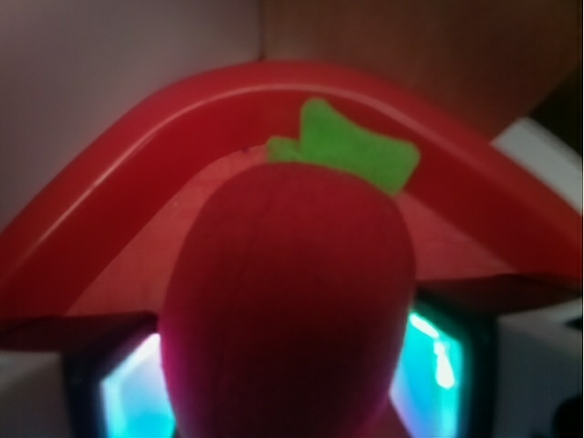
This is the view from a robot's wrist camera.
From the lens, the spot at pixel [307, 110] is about 8.0 centimetres away.
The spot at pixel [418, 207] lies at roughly 8.3 centimetres from the camera.
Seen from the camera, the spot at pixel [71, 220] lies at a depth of 6.5 centimetres.
